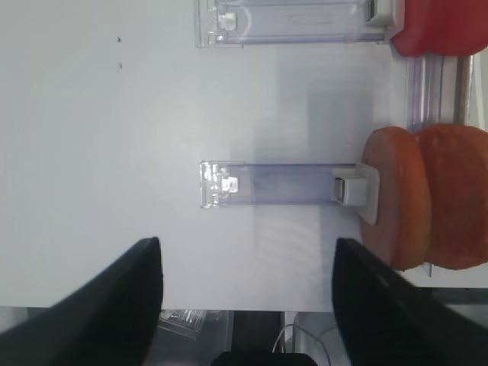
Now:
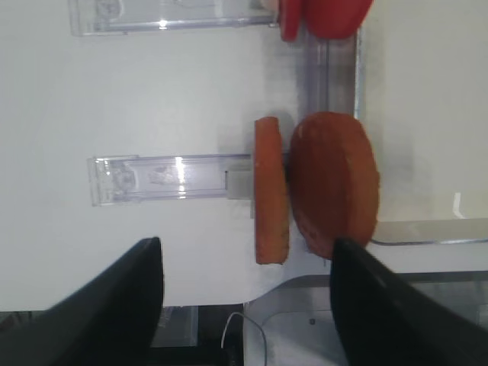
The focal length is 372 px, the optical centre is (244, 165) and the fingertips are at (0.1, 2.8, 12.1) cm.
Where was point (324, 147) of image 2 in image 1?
[453, 157]
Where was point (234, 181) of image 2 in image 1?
[350, 189]
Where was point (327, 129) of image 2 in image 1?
[456, 140]
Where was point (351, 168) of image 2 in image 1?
out of view
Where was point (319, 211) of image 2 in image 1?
[443, 221]
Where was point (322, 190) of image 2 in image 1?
[449, 199]
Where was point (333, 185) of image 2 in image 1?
[466, 194]
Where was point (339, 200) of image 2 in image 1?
[476, 208]
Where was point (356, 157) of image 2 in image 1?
out of view
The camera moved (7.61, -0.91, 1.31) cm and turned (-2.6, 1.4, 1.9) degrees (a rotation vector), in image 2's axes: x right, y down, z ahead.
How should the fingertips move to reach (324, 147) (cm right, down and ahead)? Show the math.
Same point in image 1: (453, 157)
Lens distortion: small
With the camera's turn undone = (453, 157) rotated by (2.6, -1.4, -1.9) degrees = (441, 134)
Shift in x = 441 − 324 = 117 px
Pixels from centre = 441 − 244 = 197 px
Depth = (focal length × move right − pixels from centre × move ahead) / shift = (372 × 7.61 − 197 × 1.31) / 117 = (2830.92 − 258.07) / 117 = 2572.85 / 117 = 22.0 cm
Right of the camera = (x − centre x) × depth / focal length = (324 − 244) × 22.0 / 372 = 4.7 cm
Down from the camera = (y − centre y) × depth / focal length = (147 − 165) × 22.0 / 372 = -1.1 cm
From the fingertips = (right, down, depth) − fingertips = (4.7, -1.1, 22.0) − (0.1, 2.8, 12.1) = (4.6, -3.9, 9.9) cm
Between the fingers? no
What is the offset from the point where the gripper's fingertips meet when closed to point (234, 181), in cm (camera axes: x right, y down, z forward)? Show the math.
Same point in image 1: (350, 189)
Lens distortion: small
With the camera's turn undone = (350, 189) rotated by (2.6, -1.4, -1.9) degrees = (341, 169)
Shift in x = 341 − 234 = 107 px
Pixels from centre = 341 − 244 = 97 px
Depth = (focal length × move right − pixels from centre × move ahead) / shift = (372 × 7.61 − 97 × 1.31) / 107 = (2830.92 − 127.07) / 107 = 2703.85 / 107 = 25.3 cm
Right of the camera = (x − centre x) × depth / focal length = (234 − 244) × 25.3 / 372 = -0.7 cm
Down from the camera = (y − centre y) × depth / focal length = (181 − 165) × 25.3 / 372 = 1.1 cm
From the fingertips = (right, down, depth) − fingertips = (-0.7, 1.1, 25.3) − (0.1, 2.8, 12.1) = (-0.8, -1.7, 13.2) cm
Between the fingers? no
